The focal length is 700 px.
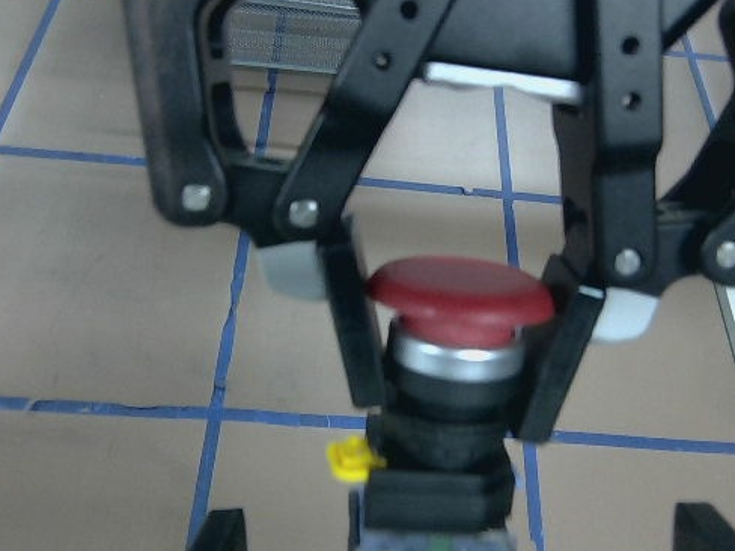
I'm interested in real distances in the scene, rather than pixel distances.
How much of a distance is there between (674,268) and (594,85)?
47mm

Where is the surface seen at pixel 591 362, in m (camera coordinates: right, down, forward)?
(0.189, 0.073, 0.582)

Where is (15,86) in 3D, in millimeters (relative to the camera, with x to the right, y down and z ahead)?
(-339, -183, 689)

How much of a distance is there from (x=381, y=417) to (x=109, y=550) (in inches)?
14.67

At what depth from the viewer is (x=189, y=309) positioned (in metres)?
0.576

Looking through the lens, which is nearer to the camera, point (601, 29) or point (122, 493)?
point (601, 29)

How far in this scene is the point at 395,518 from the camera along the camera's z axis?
18.2 cm

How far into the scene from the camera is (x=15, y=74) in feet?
2.287

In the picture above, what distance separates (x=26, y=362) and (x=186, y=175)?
46.1 centimetres

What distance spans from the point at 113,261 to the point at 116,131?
0.480ft

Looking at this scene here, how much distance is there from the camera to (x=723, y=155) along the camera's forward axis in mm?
154

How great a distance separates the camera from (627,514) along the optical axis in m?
0.516

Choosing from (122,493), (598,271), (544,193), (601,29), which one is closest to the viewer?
(601,29)

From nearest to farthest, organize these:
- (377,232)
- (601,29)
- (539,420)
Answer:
(601,29) → (539,420) → (377,232)

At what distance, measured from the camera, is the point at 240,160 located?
0.484 ft

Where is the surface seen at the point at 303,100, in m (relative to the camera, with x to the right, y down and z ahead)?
(-0.065, -0.179, 0.714)

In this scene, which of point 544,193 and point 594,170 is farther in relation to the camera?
point 544,193

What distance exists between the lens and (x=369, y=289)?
168mm

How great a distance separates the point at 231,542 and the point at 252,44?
680 millimetres

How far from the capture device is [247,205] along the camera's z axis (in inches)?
5.92

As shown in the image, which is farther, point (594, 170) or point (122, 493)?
point (122, 493)

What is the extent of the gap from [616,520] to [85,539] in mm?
376

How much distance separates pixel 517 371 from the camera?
172 millimetres
